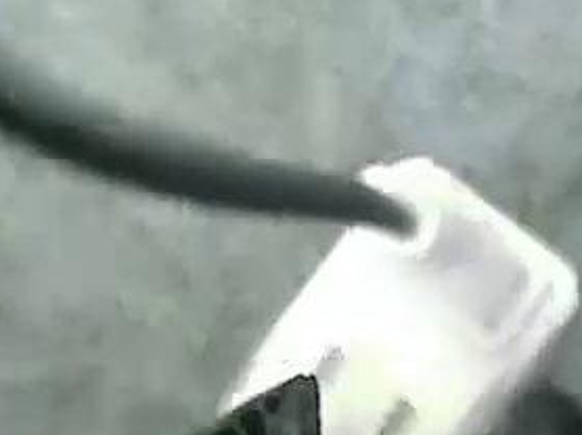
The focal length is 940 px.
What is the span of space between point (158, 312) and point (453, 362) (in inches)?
1.98

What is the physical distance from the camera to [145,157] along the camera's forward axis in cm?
15.8

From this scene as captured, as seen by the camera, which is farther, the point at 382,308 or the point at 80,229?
the point at 80,229

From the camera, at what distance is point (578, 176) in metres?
0.144

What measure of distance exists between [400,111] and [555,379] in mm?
49

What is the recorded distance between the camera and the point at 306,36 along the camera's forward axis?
0.506ft

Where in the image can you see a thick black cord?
(30, 103)

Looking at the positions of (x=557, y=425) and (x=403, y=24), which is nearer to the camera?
(x=557, y=425)

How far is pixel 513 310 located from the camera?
0.131 m

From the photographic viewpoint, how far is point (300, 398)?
4.70 inches

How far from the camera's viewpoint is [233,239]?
6.08 inches

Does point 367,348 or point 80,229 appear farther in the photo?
point 80,229

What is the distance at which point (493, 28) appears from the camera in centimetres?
14.8

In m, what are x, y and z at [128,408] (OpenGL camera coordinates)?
(-0.026, -0.031, -0.156)

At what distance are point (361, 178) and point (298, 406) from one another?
4.5cm

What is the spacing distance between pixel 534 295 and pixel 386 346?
2.3 centimetres

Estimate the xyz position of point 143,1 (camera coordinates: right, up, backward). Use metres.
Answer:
(-0.024, 0.035, -0.160)

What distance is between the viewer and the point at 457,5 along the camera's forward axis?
0.150 m
